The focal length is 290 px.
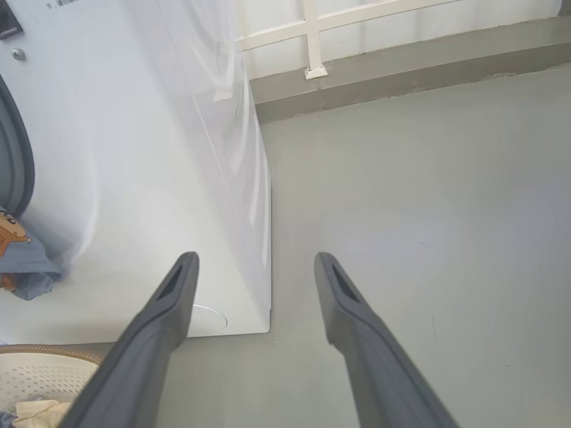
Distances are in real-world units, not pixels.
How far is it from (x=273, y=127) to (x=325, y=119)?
0.16 metres

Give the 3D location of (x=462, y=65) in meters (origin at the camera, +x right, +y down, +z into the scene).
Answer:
(0.511, -0.430, 0.877)

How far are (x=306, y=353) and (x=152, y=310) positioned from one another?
0.41 metres

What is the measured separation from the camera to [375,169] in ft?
2.31

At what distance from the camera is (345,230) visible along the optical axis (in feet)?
1.94

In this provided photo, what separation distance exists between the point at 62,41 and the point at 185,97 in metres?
0.09

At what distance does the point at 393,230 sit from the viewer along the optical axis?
1.870 feet

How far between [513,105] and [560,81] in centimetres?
18.5

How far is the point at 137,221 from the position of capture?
0.854 ft

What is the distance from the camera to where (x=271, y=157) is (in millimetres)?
813

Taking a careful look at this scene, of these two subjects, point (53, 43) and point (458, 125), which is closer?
point (53, 43)

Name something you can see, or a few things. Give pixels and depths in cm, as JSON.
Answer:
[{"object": "low grey ledge", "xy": [432, 65], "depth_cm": 88.0}, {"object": "grey gasket", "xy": [0, 119], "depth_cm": 20.0}, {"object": "white railing", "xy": [310, 41], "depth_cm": 87.7}]

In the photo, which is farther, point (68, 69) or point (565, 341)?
point (565, 341)

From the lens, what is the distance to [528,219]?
0.54 m

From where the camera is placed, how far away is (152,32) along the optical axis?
0.555ft

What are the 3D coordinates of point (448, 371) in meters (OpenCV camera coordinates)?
(0.210, 0.203, 0.389)

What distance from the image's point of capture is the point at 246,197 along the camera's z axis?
39.7cm

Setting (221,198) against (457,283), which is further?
(457,283)
